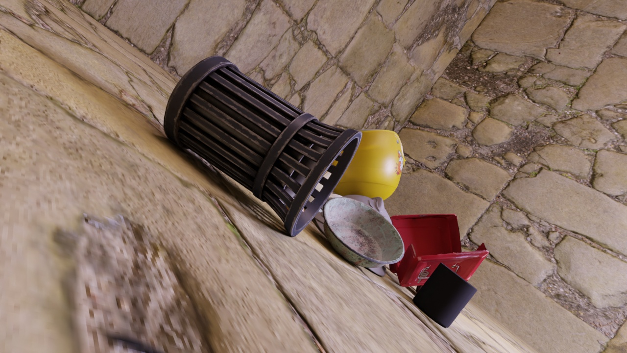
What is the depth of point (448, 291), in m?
0.80
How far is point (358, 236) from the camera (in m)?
0.75
